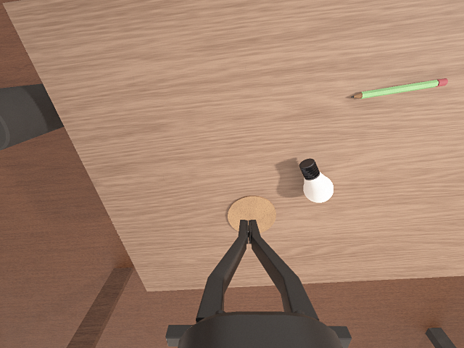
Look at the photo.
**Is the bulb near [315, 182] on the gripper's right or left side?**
right

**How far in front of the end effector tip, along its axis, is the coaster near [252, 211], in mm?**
193

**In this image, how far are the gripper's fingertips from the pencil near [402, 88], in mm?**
301

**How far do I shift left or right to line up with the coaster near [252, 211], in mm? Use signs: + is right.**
24

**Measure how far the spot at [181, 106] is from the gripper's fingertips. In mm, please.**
223

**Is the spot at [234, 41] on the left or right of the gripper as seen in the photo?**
left

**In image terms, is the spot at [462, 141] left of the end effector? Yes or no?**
No.

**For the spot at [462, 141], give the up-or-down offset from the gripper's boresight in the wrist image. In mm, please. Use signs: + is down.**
-16

